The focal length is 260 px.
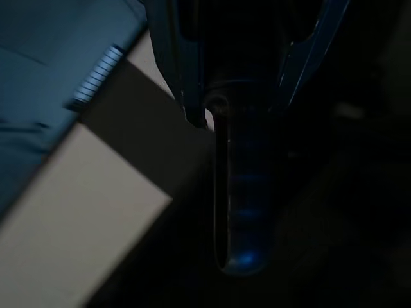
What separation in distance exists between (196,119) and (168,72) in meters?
0.02

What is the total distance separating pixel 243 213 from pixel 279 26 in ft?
0.17

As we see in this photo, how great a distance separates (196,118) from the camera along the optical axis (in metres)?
0.09

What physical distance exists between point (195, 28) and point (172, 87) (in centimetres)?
2.1

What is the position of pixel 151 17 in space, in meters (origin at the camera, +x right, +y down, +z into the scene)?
(-0.013, -0.034, 0.062)

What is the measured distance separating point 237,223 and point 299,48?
0.05 meters

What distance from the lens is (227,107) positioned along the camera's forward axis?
7.5 centimetres

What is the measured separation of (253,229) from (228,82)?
0.04 meters

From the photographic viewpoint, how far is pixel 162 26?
6.2cm

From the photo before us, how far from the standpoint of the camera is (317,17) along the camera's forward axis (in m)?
0.06

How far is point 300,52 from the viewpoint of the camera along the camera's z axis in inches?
2.62

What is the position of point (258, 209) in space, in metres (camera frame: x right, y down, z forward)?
(0.014, 0.014, 0.067)

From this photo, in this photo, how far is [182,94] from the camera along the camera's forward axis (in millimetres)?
77

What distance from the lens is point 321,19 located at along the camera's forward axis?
2.40 inches

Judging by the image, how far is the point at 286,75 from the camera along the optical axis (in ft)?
0.24

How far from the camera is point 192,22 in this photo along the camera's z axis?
6.0cm

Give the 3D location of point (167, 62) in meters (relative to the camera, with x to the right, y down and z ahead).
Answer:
(-0.010, -0.026, 0.070)

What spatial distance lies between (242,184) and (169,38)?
4.2 centimetres
